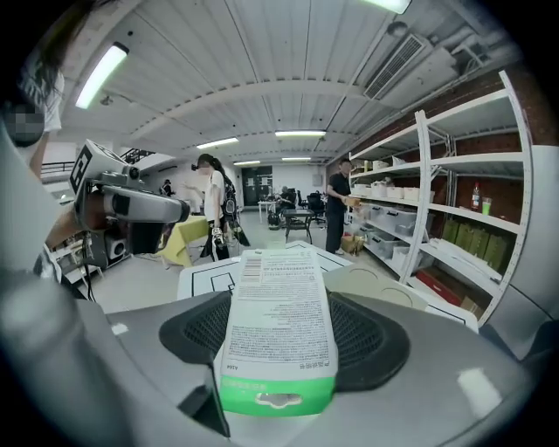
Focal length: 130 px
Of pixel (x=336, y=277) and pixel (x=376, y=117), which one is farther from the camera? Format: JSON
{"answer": "pixel (x=376, y=117)"}
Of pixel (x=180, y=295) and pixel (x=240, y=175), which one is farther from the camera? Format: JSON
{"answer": "pixel (x=240, y=175)"}
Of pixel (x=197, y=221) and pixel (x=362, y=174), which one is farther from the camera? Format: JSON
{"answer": "pixel (x=362, y=174)"}
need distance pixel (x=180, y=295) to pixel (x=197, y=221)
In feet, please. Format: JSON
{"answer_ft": 4.5}
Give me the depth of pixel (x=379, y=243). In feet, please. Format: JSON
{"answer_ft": 5.4}
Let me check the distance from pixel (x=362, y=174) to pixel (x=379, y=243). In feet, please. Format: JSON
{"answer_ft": 4.6}
